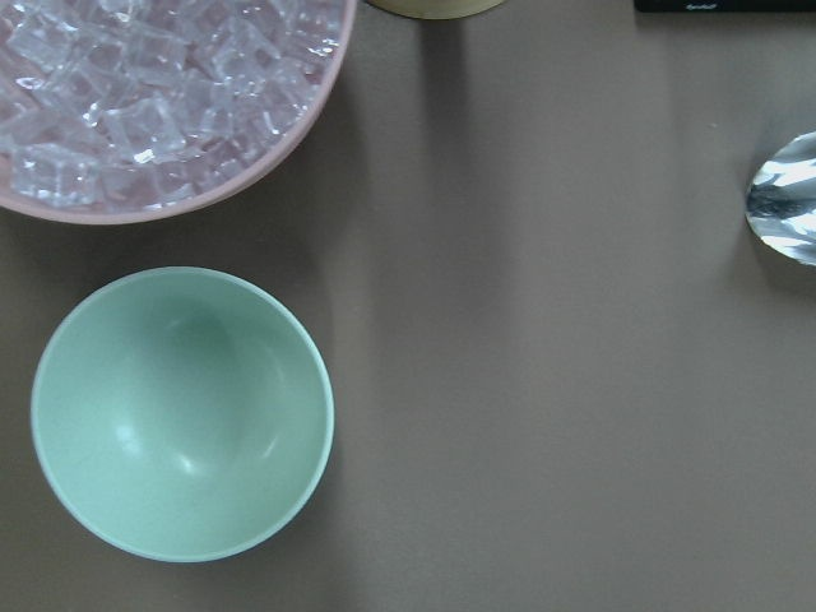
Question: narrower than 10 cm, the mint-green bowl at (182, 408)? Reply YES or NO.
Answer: NO

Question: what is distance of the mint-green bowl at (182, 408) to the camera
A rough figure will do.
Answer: Approximately 33 cm.

